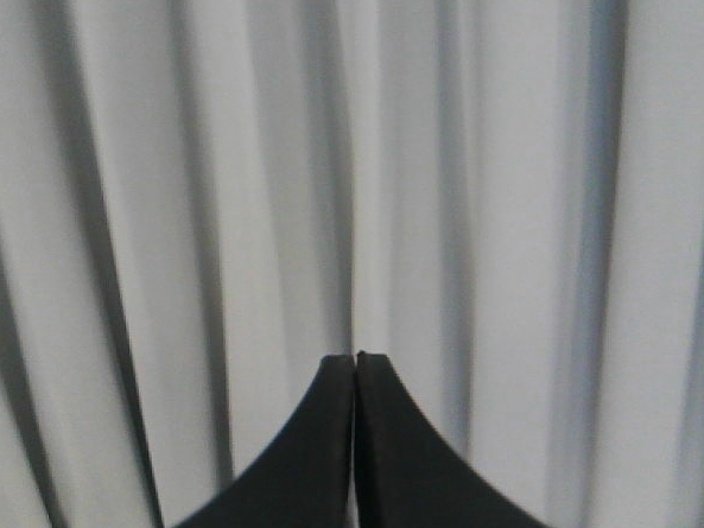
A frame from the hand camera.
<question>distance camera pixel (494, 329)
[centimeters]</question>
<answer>Roughly 53.7 cm.</answer>
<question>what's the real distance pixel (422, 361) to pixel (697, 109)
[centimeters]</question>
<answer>Roughly 31.9 cm.</answer>
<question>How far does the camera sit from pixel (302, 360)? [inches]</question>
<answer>Roughly 22.1 in.</answer>
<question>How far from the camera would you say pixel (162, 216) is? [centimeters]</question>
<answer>Roughly 54.0 cm.</answer>
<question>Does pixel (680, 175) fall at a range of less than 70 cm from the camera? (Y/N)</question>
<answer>Y.</answer>
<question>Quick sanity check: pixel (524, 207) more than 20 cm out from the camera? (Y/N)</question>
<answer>Y.</answer>
